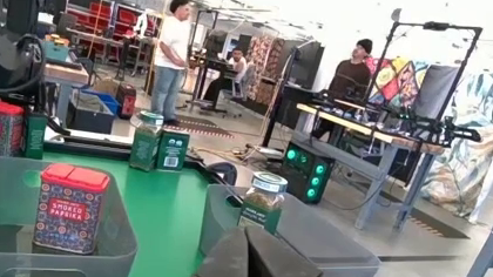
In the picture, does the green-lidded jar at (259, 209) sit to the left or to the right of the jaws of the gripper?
Right.
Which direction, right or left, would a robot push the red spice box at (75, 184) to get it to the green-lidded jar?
Right.
